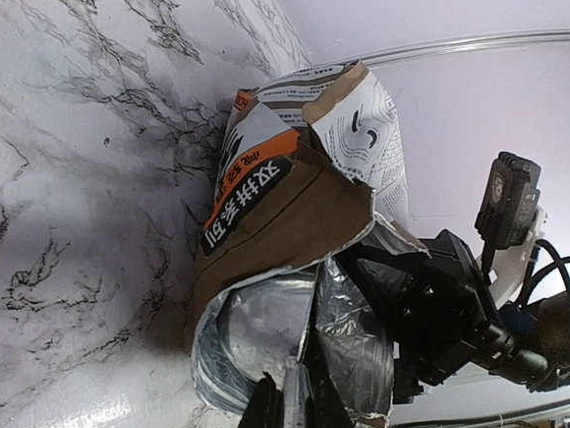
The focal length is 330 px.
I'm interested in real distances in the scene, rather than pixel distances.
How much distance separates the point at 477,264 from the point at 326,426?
194mm

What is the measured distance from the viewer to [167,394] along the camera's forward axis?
16.2 cm

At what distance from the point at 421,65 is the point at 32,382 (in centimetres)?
99.2

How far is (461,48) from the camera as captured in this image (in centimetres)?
76.8

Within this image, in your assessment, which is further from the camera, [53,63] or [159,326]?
[159,326]

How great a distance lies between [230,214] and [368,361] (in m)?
0.127

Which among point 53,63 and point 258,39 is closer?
point 53,63

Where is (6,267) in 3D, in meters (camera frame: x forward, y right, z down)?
(0.095, -0.107, 0.020)

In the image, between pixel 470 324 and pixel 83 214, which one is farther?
pixel 470 324

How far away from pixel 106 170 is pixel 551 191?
932mm

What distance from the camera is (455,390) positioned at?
2.242 ft

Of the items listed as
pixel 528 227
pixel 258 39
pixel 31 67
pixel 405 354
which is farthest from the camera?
pixel 258 39

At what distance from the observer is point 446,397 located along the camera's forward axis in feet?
2.260

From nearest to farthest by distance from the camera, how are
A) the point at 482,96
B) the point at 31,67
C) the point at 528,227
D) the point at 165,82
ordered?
the point at 31,67 < the point at 528,227 < the point at 165,82 < the point at 482,96

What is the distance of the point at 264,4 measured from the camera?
48.1 cm

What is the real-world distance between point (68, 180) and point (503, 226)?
9.04 inches

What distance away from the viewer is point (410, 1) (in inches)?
24.54

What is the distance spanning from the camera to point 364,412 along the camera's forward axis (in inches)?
6.77

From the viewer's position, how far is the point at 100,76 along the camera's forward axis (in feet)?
0.507

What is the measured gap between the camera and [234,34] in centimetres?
34.1

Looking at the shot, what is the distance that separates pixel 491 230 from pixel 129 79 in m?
0.238

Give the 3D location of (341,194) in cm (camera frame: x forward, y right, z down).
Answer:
(12.4, 2.1, -0.7)

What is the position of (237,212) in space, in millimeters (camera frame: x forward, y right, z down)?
(154, -22, -1)
